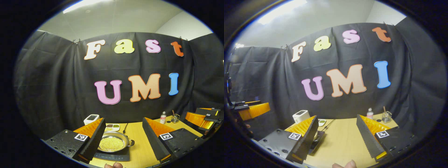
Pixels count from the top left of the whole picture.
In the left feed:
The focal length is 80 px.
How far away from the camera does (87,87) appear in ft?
2.826

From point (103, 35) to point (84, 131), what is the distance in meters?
1.192

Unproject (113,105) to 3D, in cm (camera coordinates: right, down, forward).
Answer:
(1.4, 26.7, 79.3)

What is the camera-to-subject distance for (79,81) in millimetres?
885

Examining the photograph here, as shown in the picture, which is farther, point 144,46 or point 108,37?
point 108,37

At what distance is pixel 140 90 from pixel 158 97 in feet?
0.781

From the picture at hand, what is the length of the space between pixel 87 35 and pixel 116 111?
64.33 inches

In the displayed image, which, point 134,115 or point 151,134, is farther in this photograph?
point 134,115

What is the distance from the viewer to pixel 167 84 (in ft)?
2.158

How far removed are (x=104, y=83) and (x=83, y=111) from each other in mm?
501

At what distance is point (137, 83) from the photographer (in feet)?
2.371

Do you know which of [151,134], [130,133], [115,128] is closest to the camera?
[151,134]

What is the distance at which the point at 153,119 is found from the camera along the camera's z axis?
710mm

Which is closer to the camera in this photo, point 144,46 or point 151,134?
point 151,134

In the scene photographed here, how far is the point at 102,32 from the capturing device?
3.682 feet

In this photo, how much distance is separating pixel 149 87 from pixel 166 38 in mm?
805

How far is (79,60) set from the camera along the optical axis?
0.902 metres

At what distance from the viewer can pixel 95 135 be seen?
0.076 meters

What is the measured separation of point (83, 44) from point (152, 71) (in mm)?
1071

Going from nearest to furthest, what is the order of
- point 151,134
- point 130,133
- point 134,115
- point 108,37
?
point 151,134, point 130,133, point 134,115, point 108,37

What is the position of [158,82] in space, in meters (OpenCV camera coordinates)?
(0.492, -0.023, 0.678)

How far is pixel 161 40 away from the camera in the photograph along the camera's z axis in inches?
24.90

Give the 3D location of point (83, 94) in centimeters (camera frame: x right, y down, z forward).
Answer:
(-35.9, 14.6, 87.4)
